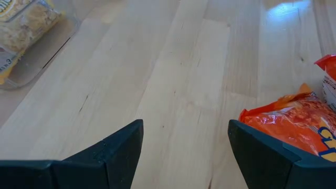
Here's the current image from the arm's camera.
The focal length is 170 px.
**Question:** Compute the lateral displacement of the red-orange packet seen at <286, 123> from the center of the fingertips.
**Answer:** 10.0 centimeters right

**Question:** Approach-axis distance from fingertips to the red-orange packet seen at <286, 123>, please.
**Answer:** about 4.4 centimeters

